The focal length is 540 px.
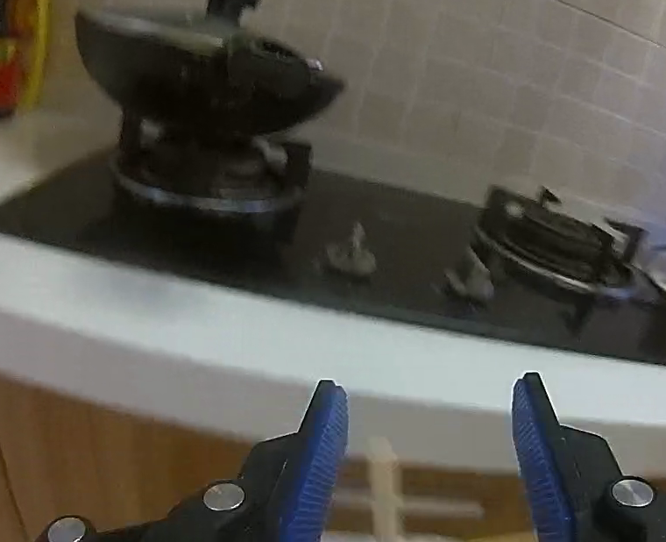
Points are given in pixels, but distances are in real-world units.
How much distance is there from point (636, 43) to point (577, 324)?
0.618 meters

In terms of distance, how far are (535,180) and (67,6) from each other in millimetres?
862

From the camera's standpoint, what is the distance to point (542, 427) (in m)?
0.092

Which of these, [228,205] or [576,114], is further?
[576,114]

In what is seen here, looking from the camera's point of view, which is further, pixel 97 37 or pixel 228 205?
pixel 228 205

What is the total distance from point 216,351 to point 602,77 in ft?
2.609

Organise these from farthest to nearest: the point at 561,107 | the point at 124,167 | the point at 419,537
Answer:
the point at 561,107 → the point at 124,167 → the point at 419,537

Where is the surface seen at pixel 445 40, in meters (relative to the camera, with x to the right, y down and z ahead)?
(0.166, -0.360, 0.776)

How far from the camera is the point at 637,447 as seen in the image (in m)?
0.319

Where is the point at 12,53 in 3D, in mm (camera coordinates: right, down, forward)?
(-482, -304, 641)

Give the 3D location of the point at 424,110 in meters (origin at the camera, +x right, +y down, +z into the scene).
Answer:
(0.140, -0.254, 0.819)

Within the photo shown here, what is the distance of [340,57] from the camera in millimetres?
792

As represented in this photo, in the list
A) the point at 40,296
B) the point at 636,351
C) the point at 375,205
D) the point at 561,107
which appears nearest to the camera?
the point at 40,296

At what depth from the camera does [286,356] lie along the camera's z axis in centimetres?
31.7

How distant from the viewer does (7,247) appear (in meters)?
0.353

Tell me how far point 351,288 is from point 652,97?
2.406 feet

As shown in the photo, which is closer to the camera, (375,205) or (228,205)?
(228,205)

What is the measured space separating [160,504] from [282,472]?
335 millimetres

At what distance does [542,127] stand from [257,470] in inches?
33.75

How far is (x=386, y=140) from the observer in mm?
840

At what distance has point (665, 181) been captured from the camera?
0.850 meters

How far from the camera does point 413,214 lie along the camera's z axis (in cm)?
64.7

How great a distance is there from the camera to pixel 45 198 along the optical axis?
0.440 meters
